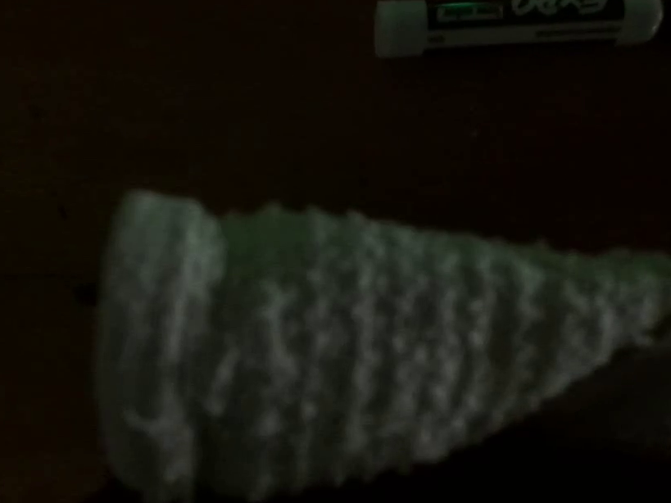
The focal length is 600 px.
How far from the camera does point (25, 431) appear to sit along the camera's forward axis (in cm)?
23.4

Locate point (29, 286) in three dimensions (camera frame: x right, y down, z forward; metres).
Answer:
(-0.118, 0.013, 0.226)

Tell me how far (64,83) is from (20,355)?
10.7 cm

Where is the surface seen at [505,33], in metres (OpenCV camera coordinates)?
(0.053, -0.069, 0.195)

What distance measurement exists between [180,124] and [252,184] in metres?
0.03

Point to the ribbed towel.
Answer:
(374, 351)

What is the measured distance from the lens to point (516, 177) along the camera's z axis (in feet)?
0.74

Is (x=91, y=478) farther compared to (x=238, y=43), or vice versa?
(x=91, y=478)

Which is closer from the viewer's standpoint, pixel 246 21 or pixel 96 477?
pixel 246 21

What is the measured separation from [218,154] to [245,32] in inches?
1.75

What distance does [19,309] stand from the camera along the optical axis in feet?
0.74

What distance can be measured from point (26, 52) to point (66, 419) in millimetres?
142

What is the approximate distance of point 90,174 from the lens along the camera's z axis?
0.724ft

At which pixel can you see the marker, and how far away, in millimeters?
(523,21), 193 millimeters

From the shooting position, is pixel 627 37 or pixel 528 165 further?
pixel 528 165

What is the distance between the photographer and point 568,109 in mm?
223

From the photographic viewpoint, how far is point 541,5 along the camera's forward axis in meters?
0.19

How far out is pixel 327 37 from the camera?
217mm

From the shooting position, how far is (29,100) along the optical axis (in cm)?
21.7
